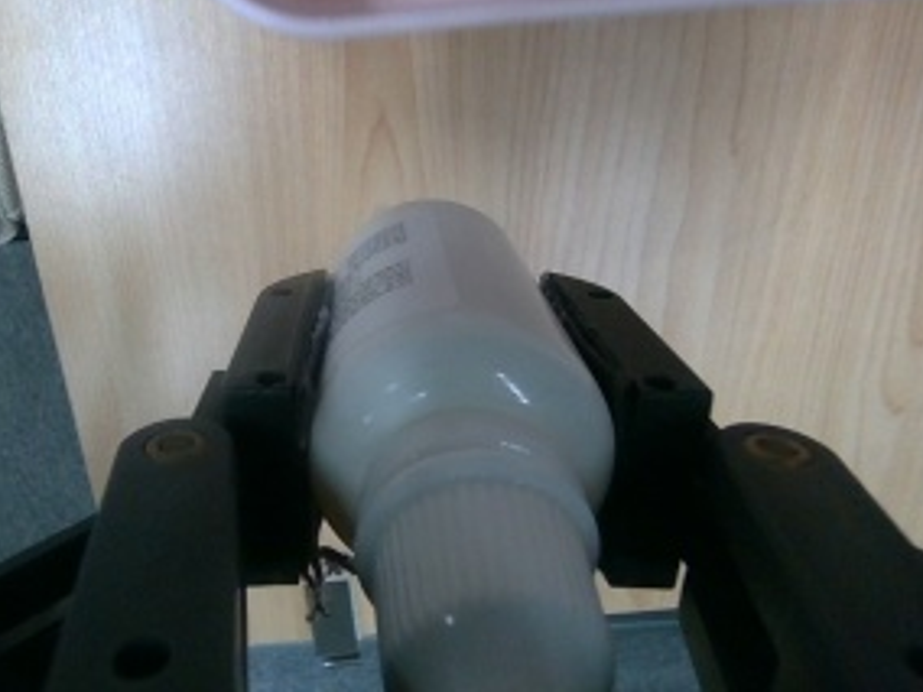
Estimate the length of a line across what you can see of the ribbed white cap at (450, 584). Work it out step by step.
Physical size ≈ 2.0 cm
Edges: (365, 584), (593, 584)
Size in pixels = 593 - 365 = 228 px
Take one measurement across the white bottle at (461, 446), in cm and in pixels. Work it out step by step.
Physical size ≈ 3.2 cm
Edges: (313, 446), (612, 446)
Size in pixels = 612 - 313 = 299 px
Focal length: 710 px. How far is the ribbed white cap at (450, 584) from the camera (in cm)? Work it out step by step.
Depth = focal length × physical size / size in pixels = 710 × 2.0 / 228 = 6.2 cm
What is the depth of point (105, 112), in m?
0.23
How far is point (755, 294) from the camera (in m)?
0.28
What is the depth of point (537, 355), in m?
0.07
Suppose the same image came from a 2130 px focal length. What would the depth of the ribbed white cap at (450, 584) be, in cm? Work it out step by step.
Depth = focal length × physical size / size in pixels = 2130 × 2.0 / 228 = 18.7 cm
